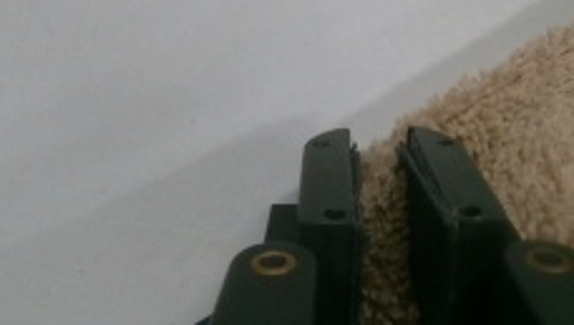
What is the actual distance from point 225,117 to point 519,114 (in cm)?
5.8

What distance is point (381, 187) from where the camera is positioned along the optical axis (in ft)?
0.300

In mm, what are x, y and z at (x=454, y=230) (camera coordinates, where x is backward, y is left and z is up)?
(-69, -22, -9)

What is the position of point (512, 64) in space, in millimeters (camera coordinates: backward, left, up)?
(-110, -47, 21)

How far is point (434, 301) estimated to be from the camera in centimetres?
7.5

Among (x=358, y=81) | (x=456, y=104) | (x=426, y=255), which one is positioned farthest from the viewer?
(x=358, y=81)

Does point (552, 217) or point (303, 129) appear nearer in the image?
point (552, 217)

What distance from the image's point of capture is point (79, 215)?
0.337 ft

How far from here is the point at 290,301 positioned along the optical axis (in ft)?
0.200

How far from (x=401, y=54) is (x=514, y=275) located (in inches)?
3.05

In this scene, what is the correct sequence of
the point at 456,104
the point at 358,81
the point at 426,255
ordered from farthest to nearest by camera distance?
the point at 358,81 → the point at 456,104 → the point at 426,255

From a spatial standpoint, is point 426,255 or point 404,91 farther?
point 404,91

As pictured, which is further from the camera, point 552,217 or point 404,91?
point 404,91

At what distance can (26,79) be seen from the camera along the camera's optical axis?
0.365 feet

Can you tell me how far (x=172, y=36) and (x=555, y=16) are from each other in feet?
0.328

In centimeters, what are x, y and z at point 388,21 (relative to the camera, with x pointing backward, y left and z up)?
(-13.1, -2.5, 3.5)

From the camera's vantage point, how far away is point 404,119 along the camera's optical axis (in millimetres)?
117

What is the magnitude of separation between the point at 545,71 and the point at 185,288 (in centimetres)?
8.0

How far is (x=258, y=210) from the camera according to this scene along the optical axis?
0.108m

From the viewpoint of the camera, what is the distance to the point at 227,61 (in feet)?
0.393

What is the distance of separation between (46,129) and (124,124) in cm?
1.4

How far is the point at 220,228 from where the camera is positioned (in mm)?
106
